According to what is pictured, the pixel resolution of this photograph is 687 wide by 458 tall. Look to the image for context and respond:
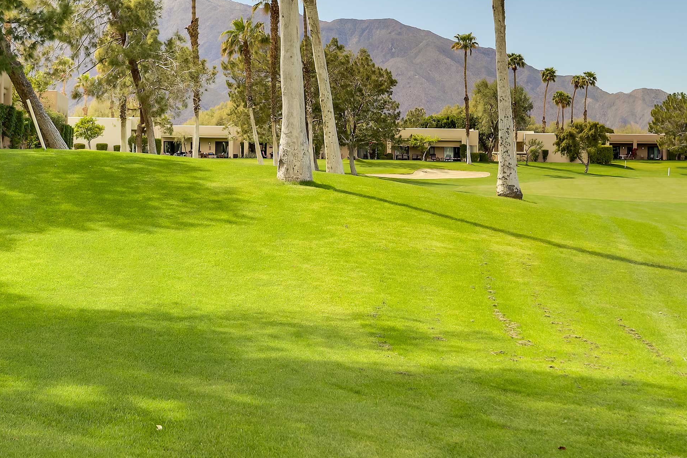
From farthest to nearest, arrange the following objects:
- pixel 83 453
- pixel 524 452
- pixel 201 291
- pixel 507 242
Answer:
pixel 507 242 > pixel 201 291 > pixel 524 452 > pixel 83 453

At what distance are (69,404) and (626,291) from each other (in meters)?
9.56

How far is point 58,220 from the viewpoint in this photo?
1439cm

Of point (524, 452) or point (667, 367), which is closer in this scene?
point (524, 452)

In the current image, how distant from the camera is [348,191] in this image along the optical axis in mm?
19407

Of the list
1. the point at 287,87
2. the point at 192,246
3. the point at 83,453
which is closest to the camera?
the point at 83,453

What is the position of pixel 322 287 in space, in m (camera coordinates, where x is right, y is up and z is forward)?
(-0.32, -0.82, 11.64)

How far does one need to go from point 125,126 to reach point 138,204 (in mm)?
38918

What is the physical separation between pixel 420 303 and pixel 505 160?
1341cm

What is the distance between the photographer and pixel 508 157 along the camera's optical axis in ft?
78.4

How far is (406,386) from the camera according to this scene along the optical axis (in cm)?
746

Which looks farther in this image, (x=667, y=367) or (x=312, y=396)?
(x=667, y=367)

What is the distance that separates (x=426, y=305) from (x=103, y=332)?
4583 millimetres

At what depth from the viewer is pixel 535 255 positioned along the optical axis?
50.0 feet

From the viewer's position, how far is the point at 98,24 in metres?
37.8

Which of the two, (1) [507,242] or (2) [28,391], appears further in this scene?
(1) [507,242]

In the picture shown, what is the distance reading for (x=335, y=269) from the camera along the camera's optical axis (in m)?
12.7

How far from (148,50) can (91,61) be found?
4269mm

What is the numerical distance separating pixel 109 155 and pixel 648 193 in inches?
1372

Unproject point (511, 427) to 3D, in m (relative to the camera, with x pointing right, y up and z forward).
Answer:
(1.23, -1.48, 6.43)

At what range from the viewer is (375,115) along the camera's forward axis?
167 feet

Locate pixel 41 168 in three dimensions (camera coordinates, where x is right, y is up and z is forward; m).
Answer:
(-7.17, 1.43, 18.28)

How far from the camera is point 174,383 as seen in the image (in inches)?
266
